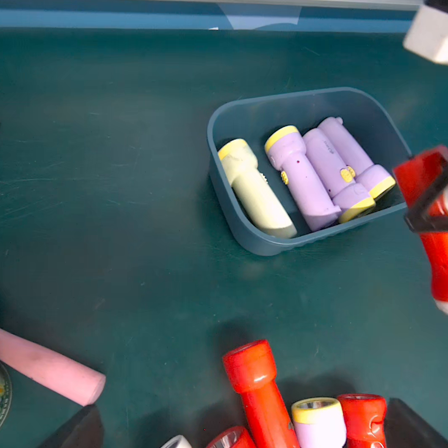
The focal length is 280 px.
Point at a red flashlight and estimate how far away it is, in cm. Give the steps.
Position in the image: (250, 366)
Edge pixels: (247, 420), (285, 407)
Size in the image = sqrt((285 - 247)^2 + (420 - 407)^2) = 40 px
Physical size: about 3.4 cm
Depth = focal length * physical size / size in the image = 280 * 3.4 / 40 = 23.8 cm
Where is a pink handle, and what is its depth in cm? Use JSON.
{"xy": [53, 370], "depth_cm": 22.0}
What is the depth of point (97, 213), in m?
0.295
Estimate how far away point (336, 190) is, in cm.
33.3
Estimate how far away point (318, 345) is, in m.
0.307
